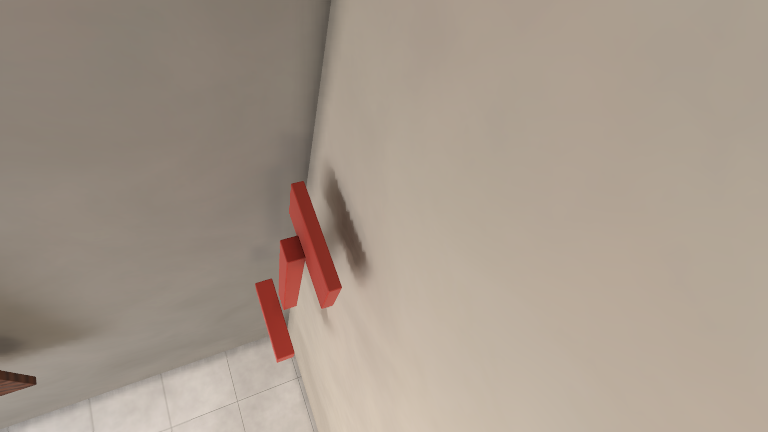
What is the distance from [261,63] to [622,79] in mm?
445

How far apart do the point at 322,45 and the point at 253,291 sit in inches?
40.67

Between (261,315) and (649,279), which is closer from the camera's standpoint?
(649,279)

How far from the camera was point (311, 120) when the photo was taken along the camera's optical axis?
67.2cm

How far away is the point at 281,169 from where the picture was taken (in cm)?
77.1

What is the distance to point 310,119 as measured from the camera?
0.669 meters

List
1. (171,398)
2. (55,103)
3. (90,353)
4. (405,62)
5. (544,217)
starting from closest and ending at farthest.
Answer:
(544,217) < (405,62) < (55,103) < (90,353) < (171,398)

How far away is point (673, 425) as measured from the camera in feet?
0.683

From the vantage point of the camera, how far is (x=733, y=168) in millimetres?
156

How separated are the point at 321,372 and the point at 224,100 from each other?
1.071m

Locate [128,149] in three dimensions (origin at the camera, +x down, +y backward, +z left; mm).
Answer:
(-90, -575, 345)

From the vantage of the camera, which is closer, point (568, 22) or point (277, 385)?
point (568, 22)

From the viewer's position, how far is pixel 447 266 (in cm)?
38.5

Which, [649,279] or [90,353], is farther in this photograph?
[90,353]

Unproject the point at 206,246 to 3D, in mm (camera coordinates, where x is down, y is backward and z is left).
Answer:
(68, -946, 394)

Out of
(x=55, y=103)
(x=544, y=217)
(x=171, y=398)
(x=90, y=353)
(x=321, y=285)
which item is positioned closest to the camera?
(x=544, y=217)

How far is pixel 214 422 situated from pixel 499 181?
7.134 feet

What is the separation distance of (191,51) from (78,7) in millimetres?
108

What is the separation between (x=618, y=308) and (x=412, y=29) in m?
0.248

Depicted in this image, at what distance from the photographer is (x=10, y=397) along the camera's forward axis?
1440mm

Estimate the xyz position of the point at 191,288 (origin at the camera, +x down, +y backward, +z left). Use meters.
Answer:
(0.196, -1.150, 0.520)

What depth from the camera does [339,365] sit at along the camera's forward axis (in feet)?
3.431

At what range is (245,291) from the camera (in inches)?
53.55
